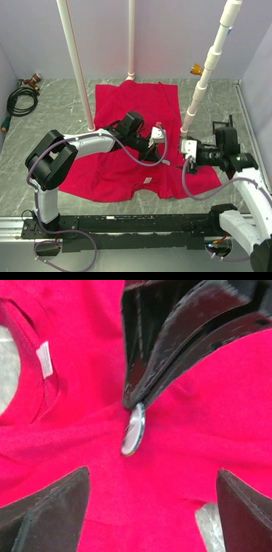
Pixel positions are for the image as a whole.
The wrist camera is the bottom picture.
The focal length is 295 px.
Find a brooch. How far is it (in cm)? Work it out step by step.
Location: (132, 429)
Edge pixels: (128, 455), (142, 404)
Span in the image = sqrt((142 - 128)^2 + (455 - 404)^2) = 53 px
Physical span: about 3.8 cm
Depth = focal length * physical span / span in the image = 295 * 3.8 / 53 = 21.2 cm
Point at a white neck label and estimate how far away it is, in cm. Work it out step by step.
Location: (44, 359)
Edge pixels: (41, 344), (47, 377)
Span in the image = sqrt((47 - 41)^2 + (377 - 344)^2) = 34 px
Physical span: about 2.7 cm
Depth = focal length * physical span / span in the image = 295 * 2.7 / 34 = 23.4 cm
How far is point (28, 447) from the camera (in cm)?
22.1
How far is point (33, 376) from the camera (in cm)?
26.8
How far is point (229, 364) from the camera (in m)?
0.35
